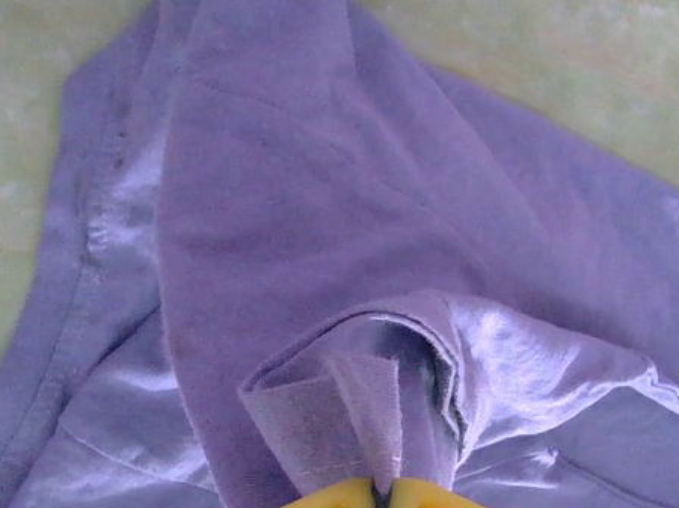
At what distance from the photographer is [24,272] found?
0.669 ft

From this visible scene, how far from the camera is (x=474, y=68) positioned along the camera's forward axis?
0.781 feet

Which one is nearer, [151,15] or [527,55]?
[151,15]

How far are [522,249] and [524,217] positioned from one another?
1.3 centimetres

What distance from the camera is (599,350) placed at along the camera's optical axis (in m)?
0.23

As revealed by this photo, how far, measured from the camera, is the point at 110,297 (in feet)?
0.68

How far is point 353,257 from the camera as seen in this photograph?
21.0cm

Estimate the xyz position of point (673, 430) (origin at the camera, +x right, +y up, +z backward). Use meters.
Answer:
(0.170, -0.090, -0.286)

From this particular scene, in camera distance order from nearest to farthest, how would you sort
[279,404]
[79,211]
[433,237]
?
[279,404] → [79,211] → [433,237]

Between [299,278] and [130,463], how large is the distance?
88 millimetres

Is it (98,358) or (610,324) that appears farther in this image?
(610,324)

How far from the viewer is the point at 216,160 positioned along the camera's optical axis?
0.20 m

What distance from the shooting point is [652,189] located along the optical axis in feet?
0.87

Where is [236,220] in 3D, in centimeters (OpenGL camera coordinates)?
(-3.3, 1.1, -19.6)

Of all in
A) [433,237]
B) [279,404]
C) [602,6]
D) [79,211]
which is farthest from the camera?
[602,6]

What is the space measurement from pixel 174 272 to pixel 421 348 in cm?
8.0

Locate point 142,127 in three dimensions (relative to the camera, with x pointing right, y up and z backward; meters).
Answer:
(-0.062, 0.040, -0.195)

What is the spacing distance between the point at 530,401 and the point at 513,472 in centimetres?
4.5

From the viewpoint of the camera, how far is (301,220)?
8.04 inches

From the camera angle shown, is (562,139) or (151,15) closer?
(151,15)

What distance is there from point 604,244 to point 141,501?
0.717 feet

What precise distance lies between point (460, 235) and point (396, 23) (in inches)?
3.32

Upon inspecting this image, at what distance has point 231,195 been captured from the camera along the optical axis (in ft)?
0.64
